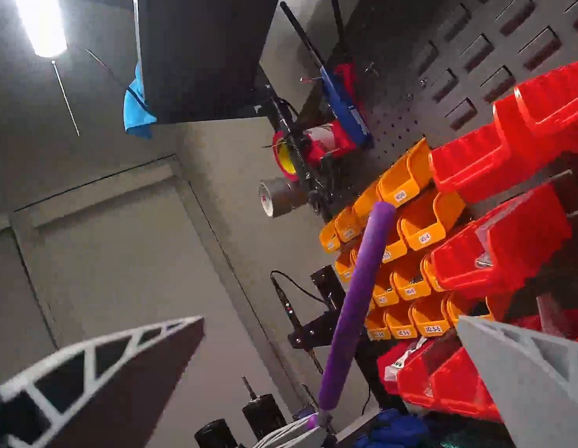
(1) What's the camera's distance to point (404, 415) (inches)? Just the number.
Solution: 26.6
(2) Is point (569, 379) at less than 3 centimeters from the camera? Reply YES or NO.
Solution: NO
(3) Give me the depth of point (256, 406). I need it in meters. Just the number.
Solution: 0.723
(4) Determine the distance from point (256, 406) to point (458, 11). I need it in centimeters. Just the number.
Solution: 74.5
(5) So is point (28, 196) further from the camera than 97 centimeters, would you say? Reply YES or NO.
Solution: YES
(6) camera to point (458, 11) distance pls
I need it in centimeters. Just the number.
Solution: 44.3
